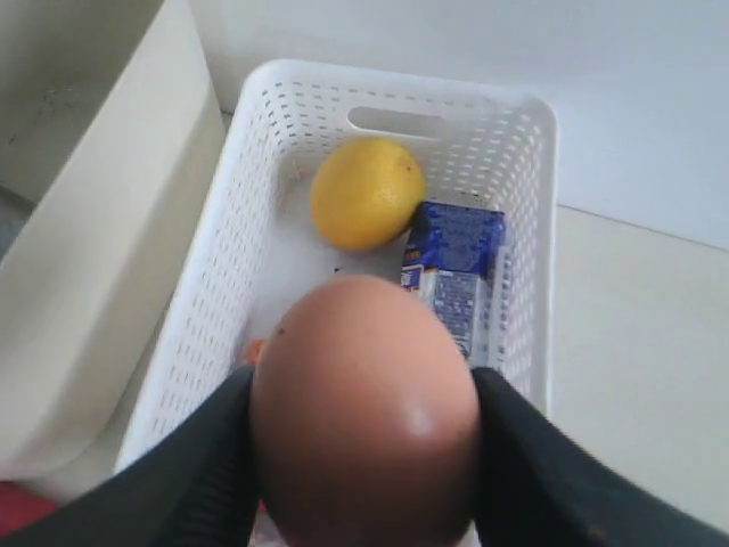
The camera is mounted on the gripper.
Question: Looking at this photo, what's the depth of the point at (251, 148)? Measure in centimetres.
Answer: 27.3 centimetres.

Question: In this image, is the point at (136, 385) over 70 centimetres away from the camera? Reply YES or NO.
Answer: NO.

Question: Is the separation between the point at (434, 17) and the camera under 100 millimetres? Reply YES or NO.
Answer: NO.

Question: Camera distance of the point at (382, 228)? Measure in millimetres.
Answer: 281 millimetres.

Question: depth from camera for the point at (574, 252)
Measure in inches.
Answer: 12.7 inches.

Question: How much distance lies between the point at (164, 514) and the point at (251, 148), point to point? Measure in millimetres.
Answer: 224 millimetres.

